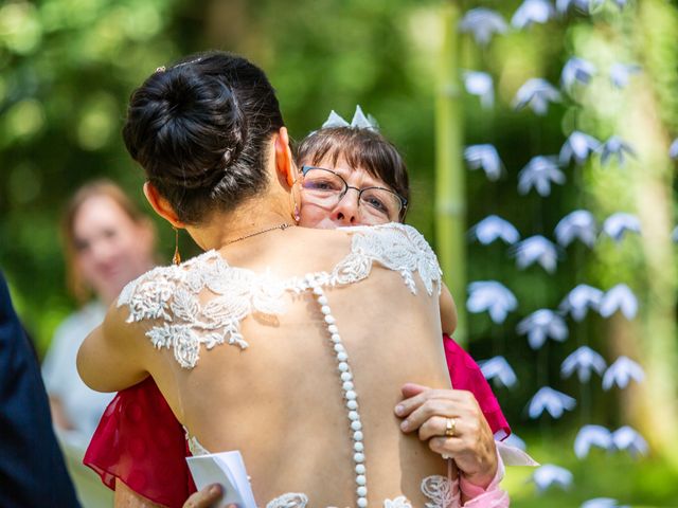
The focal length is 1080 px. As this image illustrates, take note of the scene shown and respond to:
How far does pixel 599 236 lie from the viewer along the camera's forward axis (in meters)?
4.79

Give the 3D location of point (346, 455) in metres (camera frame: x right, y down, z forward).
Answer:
(0.02, 0.43, 2.31)

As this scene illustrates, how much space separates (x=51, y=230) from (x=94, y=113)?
1.42 m

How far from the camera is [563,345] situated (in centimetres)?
1136

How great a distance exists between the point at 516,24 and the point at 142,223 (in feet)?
7.43

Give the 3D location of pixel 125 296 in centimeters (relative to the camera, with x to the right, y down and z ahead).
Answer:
(-48, 10, 241)

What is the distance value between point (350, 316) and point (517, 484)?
5504mm

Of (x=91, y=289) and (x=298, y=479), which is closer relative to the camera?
(x=298, y=479)

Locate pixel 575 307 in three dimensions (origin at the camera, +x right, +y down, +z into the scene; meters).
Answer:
(0.98, 0.22, 4.45)

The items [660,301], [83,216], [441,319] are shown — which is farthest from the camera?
[660,301]

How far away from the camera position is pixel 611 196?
7.45 metres

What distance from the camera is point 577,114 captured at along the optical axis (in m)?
4.63

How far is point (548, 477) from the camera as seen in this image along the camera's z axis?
4238 mm

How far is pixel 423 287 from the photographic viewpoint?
98.0 inches

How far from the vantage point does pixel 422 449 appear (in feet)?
7.83

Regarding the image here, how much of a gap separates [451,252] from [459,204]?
239mm

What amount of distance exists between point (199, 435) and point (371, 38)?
10513mm

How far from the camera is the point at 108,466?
8.64ft

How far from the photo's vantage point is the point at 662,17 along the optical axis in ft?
19.2

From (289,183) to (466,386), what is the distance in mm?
787

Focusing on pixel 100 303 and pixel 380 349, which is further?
pixel 100 303

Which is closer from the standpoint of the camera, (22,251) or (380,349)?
(380,349)

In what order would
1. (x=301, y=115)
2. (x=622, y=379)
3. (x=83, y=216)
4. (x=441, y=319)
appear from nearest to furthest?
(x=441, y=319) → (x=622, y=379) → (x=83, y=216) → (x=301, y=115)
